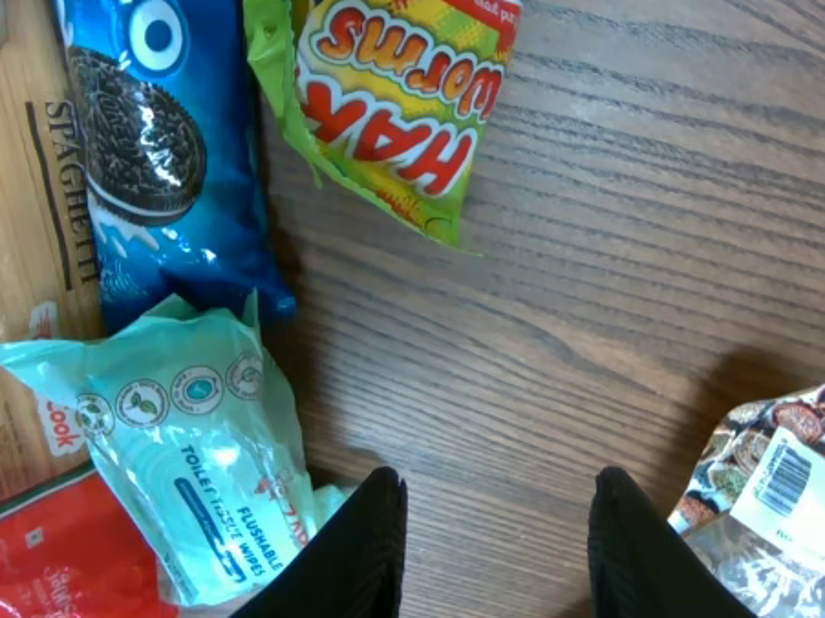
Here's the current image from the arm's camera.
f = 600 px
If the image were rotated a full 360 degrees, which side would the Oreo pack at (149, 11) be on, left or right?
Left
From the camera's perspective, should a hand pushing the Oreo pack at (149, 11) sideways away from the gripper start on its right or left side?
Right
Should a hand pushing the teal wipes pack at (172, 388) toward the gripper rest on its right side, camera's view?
No
